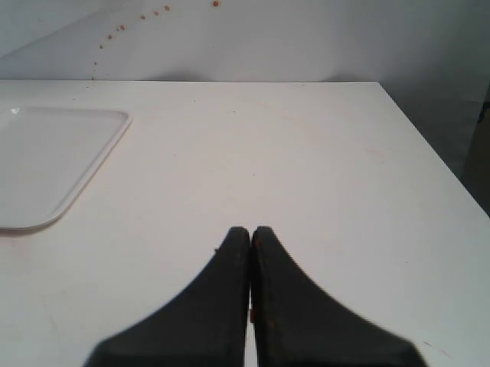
Q: Estimate how far the white tray at pixel 53,164 sits to the left or right of the gripper tips.
A: It comes to 24 cm left.
Q: What's the remaining forward stroke to the white tray at pixel 53,164?
A: Roughly 35 cm.
